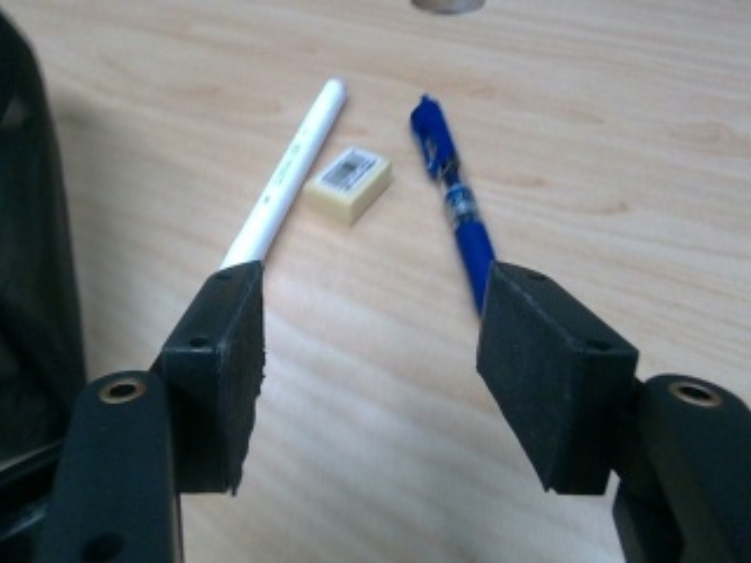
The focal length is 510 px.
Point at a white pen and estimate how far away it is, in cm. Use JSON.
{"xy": [252, 240], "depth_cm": 18.7}
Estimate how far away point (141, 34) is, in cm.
33.7
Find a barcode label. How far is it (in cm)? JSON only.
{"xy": [355, 160], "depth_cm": 21.0}
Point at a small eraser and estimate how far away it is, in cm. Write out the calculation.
Pixel: (343, 191)
Edge pixels: (320, 211), (377, 155)
Span in the image = √((377 − 320)² + (211 − 155)²) = 80 px
Physical span ≈ 3.4 cm
Distance from the camera = focal length × physical span / span in the image = 510 × 3.4 / 80 = 21.7 cm
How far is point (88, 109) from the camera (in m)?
0.276
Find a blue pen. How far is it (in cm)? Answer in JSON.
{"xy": [442, 163], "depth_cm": 21.3}
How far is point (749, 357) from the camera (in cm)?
15.6
